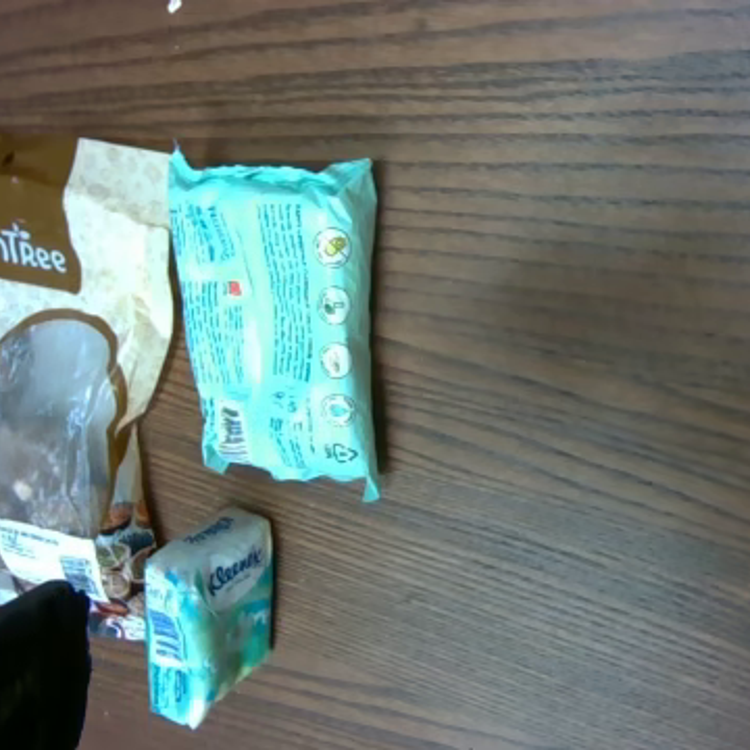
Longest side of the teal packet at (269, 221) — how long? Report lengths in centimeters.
~11.6 centimeters.
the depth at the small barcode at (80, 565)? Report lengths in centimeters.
~29.4 centimeters.
